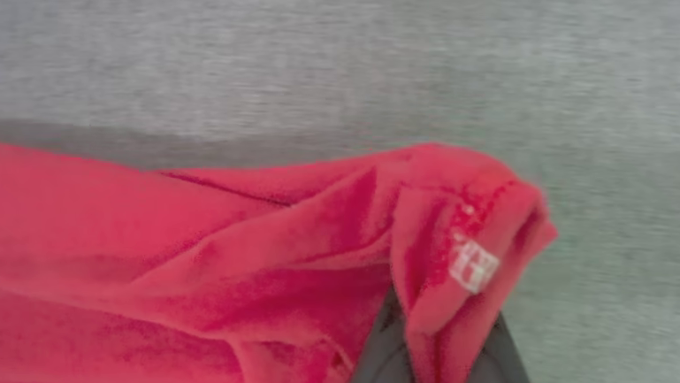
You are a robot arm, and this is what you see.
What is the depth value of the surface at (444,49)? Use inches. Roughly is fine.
6 in
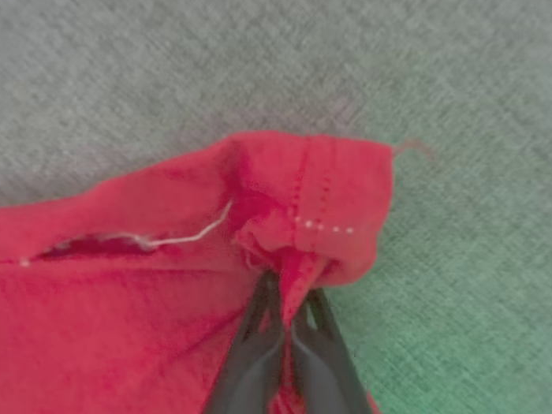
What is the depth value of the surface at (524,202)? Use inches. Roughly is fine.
4 in
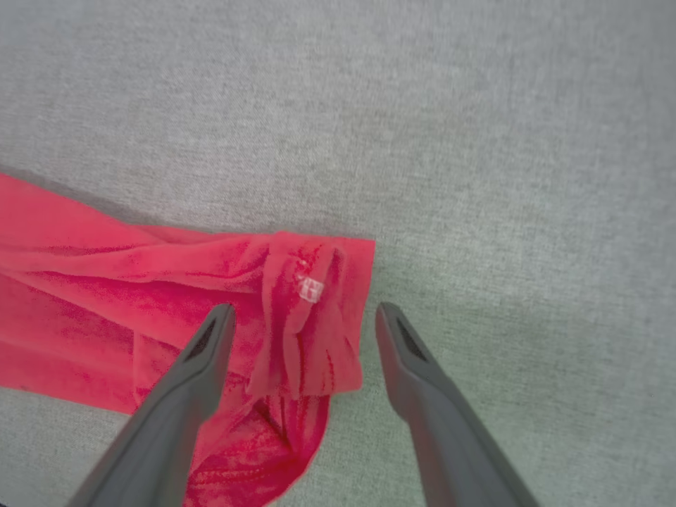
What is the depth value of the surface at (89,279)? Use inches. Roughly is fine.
5 in
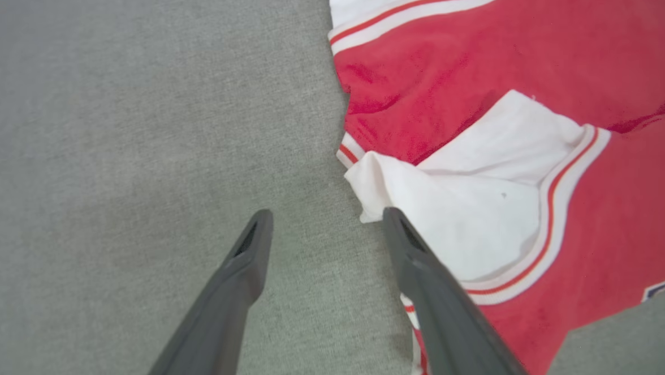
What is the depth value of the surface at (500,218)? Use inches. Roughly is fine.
7 in
